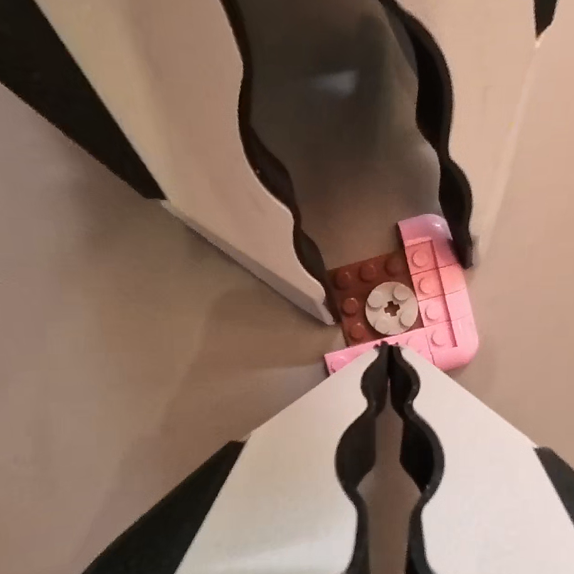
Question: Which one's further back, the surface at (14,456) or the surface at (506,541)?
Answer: surface at (14,456)

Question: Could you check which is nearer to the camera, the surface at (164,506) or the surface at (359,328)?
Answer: surface at (164,506)

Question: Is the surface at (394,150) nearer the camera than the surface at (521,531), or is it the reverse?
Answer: surface at (521,531)

